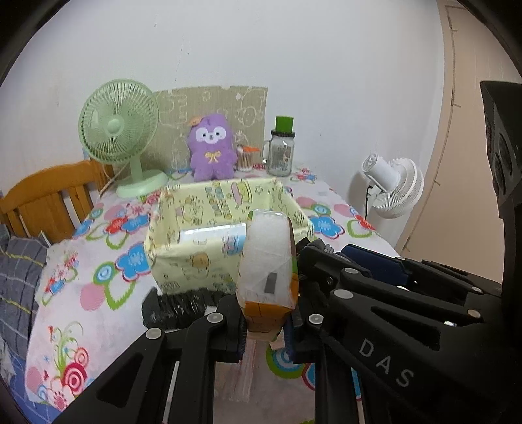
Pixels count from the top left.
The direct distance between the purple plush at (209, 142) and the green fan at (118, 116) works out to 10.7 in.
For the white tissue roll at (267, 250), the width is 0.9 in.
